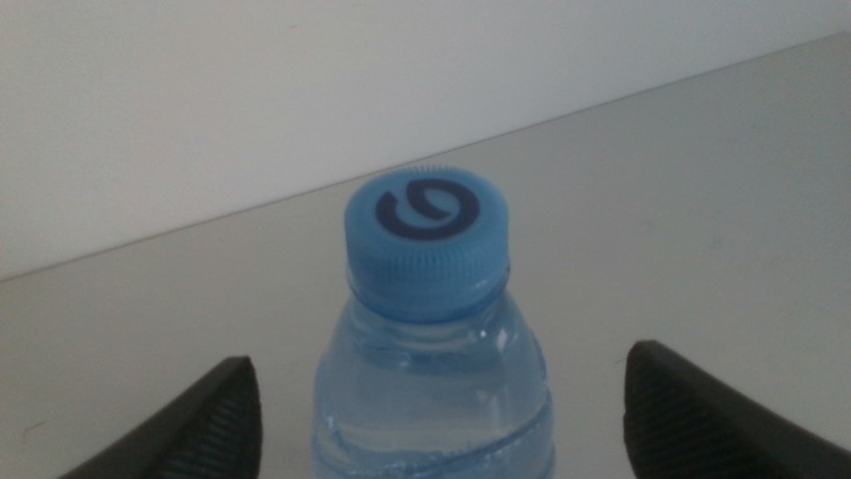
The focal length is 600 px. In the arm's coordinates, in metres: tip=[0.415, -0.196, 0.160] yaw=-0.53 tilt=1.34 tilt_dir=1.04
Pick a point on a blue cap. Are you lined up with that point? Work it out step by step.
Blue cap: pixel (428, 240)
Going straight down, the gripper lands: below the picture
Error right in the picture ≈ -0.002 m
Error up in the picture ≈ 0.213 m
Picture right, in the arm's axes = (cos(yaw), sin(yaw)) = (cos(-0.53), sin(-0.53)) = (0.863, -0.506)
Picture up, in the arm's axes = (-sin(yaw), cos(yaw)) = (0.506, 0.863)
Move = error right · picture right + error up · picture up = -0.002 · (0.863, -0.506) + 0.213 · (0.506, 0.863) = (0.106, 0.185) m
New position = tip + move = (0.415, -0.196) + (0.106, 0.185) = (0.521, -0.011) m
Distance to move = √(0.106² + 0.185²) = 0.213 m
Lined up (within 0.02 m)? 0.213 ≥ 0.02, so no
